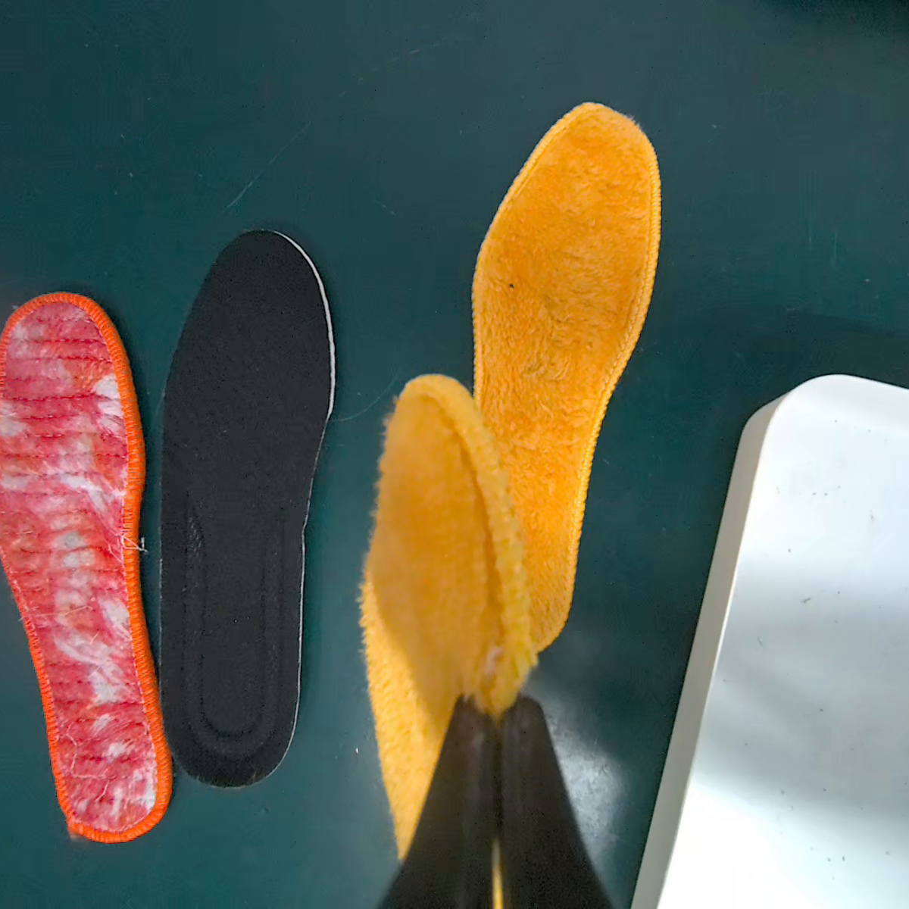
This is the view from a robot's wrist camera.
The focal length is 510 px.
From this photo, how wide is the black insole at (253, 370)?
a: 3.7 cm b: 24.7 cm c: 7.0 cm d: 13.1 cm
c: 7.0 cm
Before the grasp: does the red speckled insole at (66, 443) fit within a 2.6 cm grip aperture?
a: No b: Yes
a: No
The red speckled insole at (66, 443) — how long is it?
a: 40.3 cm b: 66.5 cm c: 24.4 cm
c: 24.4 cm
